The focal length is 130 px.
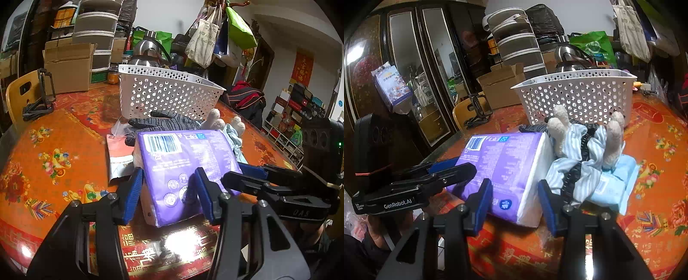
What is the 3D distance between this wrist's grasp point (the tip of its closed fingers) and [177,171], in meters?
0.016

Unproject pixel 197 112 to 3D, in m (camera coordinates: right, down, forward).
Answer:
(0.087, -0.070, 0.378)

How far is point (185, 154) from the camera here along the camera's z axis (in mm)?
130

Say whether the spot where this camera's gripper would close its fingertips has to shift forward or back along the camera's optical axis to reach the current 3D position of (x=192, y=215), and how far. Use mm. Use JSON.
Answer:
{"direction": "back", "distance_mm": 28}

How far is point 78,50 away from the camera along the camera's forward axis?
32.7 cm

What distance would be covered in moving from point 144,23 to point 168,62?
111.6cm

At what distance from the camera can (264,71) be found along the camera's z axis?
2.228 metres

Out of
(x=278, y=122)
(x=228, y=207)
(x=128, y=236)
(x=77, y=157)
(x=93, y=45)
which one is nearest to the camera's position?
(x=228, y=207)

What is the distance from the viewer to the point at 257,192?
10.1cm

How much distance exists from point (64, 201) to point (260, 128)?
107.1 cm

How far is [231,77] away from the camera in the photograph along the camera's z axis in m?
2.018

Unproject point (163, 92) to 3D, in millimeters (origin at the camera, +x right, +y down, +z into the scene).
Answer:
(-12, -102, 296)

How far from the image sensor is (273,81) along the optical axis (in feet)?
7.314

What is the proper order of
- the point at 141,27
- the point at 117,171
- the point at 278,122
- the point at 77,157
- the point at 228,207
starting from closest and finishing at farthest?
the point at 228,207, the point at 117,171, the point at 77,157, the point at 141,27, the point at 278,122

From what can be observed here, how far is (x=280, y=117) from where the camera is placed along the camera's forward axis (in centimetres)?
197.4

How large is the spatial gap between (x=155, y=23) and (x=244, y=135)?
59.57 inches

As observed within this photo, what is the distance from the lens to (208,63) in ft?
2.913

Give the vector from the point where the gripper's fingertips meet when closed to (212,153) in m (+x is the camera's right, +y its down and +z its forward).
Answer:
(0.051, -0.016, 0.012)

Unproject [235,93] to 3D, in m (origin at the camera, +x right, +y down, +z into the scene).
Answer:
(0.529, -0.339, 0.905)

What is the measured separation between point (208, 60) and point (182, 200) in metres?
1.043

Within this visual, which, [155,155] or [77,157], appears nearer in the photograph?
[155,155]

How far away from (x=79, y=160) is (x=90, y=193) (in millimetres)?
69

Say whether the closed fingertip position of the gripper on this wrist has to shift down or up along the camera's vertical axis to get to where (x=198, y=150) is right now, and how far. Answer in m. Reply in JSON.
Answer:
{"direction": "up", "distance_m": 0.020}

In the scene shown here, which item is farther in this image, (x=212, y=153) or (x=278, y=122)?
(x=278, y=122)

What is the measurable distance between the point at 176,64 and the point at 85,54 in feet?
3.441

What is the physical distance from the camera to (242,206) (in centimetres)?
6.7

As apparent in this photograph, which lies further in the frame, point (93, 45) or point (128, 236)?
point (93, 45)
